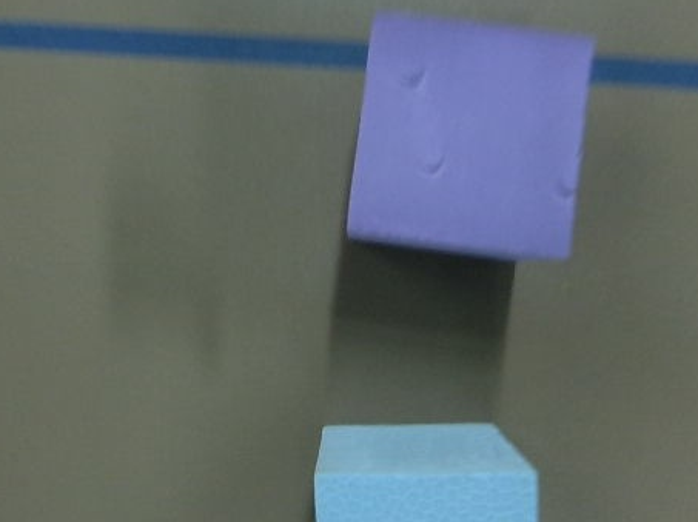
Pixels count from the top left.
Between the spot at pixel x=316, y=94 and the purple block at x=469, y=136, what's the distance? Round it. 8 centimetres
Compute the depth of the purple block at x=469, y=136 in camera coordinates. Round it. 21 centimetres
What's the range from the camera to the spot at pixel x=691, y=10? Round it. 27 centimetres
